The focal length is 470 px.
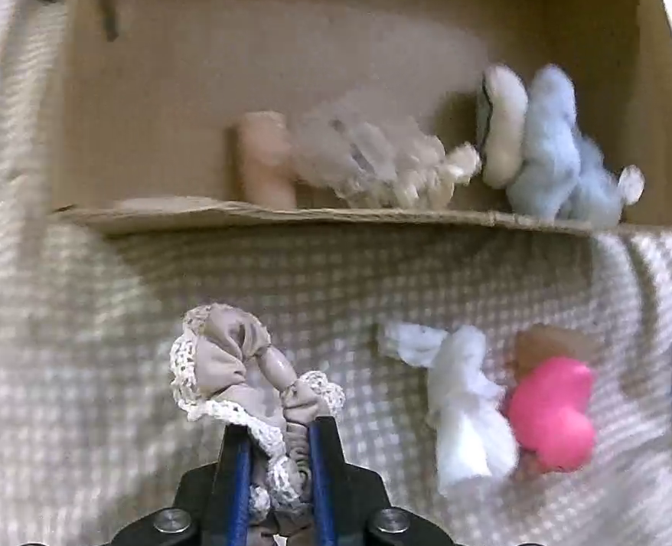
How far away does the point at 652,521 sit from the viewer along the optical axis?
212 millimetres

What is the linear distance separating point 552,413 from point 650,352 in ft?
0.336

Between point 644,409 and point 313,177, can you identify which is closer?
point 313,177

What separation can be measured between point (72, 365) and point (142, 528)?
102 mm

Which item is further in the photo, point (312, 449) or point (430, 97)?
point (430, 97)

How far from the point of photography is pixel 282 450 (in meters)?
0.109

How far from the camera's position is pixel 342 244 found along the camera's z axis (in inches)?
7.84

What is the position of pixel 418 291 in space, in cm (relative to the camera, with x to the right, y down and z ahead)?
(3.6, 0.8, 20.5)

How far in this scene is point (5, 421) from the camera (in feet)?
0.446

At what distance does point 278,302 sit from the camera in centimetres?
18.3

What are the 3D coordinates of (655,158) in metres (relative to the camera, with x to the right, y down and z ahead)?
(0.181, -0.066, 0.215)

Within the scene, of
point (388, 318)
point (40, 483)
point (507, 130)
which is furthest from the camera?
point (507, 130)

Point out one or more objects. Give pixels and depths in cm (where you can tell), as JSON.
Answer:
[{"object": "cardboard box", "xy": [361, 221]}, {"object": "clear crumpled bag", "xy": [347, 148]}, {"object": "pink soft toy", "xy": [552, 406], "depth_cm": 18.6}, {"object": "beige lace-trimmed scrunchie", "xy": [235, 371]}, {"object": "peach roll", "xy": [262, 152], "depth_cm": 20.4}]

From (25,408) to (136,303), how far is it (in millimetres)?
59

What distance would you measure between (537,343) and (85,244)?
20.9 cm

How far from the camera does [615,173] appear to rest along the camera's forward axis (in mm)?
243

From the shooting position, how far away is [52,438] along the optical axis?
140 mm

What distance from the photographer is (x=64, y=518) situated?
0.434 ft
